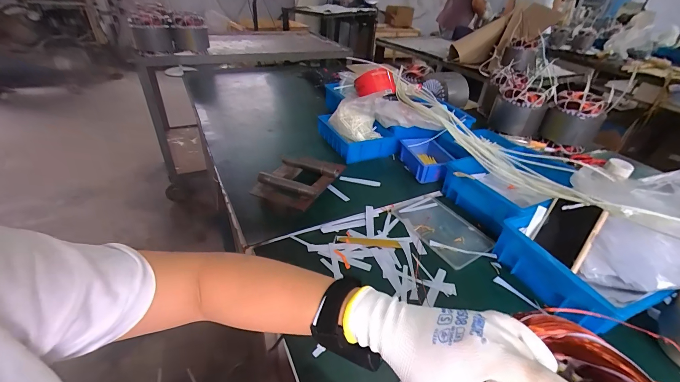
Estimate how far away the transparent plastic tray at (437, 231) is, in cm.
62.1
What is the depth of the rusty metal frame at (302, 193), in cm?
67.4
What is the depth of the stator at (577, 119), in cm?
95.9
